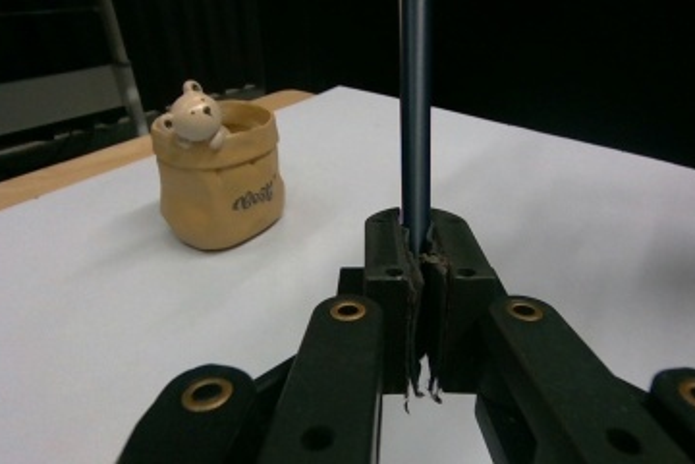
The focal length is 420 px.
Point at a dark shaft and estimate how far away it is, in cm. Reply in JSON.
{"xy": [414, 116], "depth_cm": 8.7}
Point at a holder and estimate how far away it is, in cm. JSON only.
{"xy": [219, 174], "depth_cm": 25.5}
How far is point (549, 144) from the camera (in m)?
0.464
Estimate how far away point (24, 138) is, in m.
1.789
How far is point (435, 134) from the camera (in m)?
0.472
